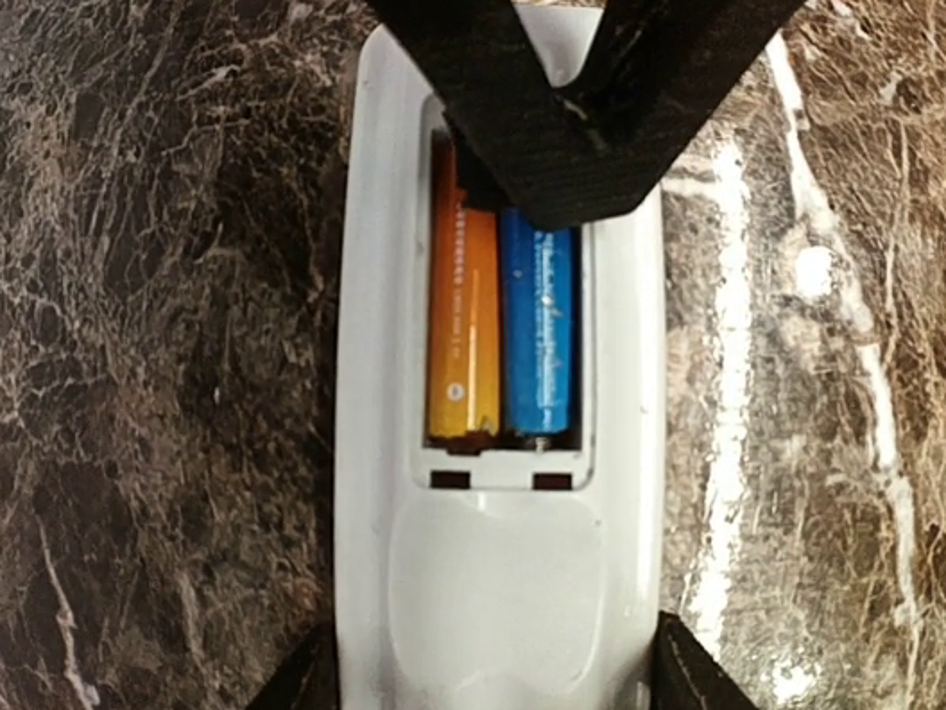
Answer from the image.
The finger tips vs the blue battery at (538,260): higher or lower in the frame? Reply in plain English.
In the frame, the finger tips appear lower than the blue battery at (538,260).
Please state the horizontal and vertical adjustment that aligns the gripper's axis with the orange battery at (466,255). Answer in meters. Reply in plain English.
Slide 0.005 m left and 0.061 m up.
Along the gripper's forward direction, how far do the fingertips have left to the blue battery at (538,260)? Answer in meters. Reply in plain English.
Something like 0.018 m.
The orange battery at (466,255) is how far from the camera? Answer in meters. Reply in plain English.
It's about 0.085 m away.
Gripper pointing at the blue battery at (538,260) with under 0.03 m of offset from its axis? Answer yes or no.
No
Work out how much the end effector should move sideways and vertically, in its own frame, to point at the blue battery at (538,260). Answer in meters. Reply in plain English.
The gripper should go 0.005 m right and 0.061 m up.
